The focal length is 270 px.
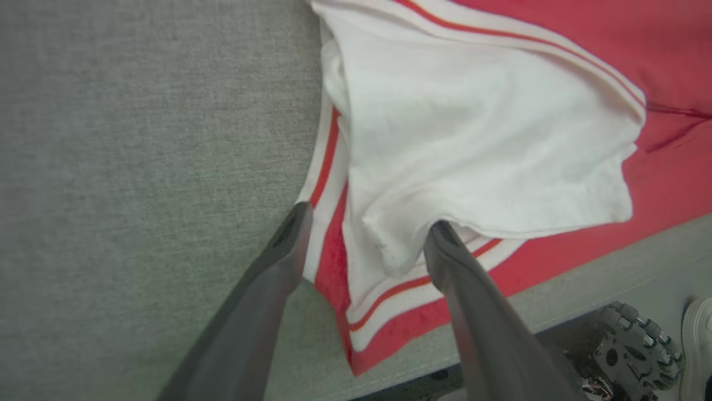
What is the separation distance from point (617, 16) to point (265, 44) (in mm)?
179

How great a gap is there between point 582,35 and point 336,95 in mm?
132

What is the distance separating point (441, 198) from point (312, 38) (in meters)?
0.081

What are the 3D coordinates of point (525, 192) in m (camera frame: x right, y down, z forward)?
(0.073, 0.000, 0.115)

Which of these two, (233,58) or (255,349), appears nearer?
(255,349)

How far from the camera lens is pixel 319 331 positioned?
0.364 ft

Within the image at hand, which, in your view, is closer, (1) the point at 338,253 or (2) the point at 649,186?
(1) the point at 338,253

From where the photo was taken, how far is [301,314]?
4.29 inches

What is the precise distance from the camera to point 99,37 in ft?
0.299

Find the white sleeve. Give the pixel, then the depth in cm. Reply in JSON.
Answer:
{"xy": [478, 150], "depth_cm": 10.4}

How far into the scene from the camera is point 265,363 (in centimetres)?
6.5

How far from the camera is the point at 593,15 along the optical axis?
131 mm

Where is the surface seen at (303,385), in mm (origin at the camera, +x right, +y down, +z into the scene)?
(-22, 82, 112)

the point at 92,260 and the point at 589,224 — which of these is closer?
the point at 92,260

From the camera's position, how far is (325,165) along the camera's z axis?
10.6cm

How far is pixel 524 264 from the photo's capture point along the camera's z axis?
0.133 meters

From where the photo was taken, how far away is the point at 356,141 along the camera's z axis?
0.300ft

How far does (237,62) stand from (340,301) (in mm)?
101
